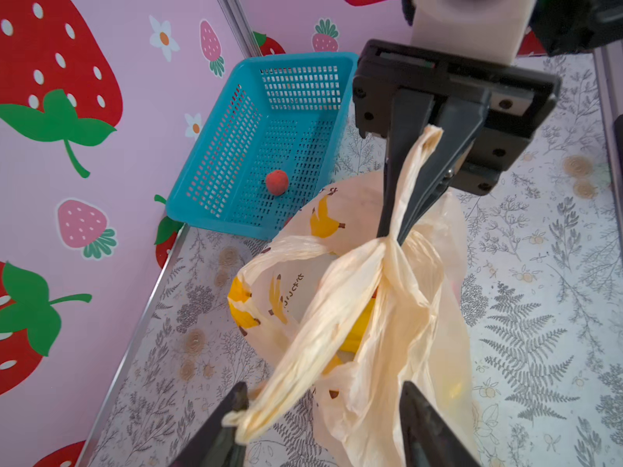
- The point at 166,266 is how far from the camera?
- 21.4 inches
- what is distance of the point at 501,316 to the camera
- 13.3 inches
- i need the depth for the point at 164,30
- 20.5 inches
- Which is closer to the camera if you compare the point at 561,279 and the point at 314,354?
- the point at 314,354
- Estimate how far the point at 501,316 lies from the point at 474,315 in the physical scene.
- 1.3 inches
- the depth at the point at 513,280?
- 13.8 inches
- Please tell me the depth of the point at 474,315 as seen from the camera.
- 13.6 inches
